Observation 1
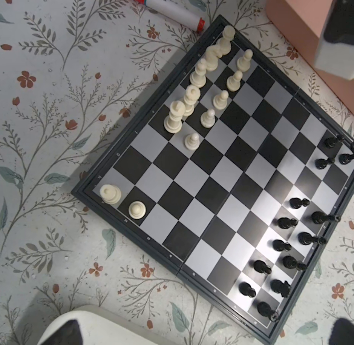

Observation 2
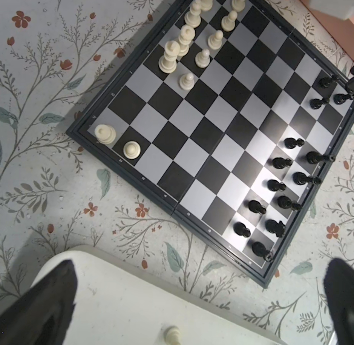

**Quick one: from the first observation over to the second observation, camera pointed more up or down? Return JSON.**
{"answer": "down"}

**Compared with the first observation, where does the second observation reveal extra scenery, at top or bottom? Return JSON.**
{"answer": "bottom"}

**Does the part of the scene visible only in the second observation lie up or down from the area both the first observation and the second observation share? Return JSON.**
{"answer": "down"}

